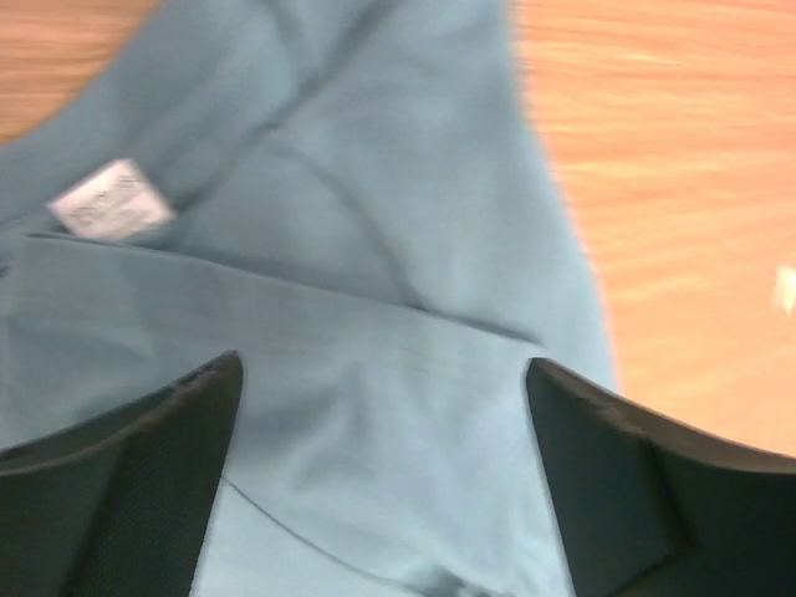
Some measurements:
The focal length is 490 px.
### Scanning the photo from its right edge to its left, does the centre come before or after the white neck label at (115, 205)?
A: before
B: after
A

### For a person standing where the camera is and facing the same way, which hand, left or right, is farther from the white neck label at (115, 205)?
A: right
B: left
A

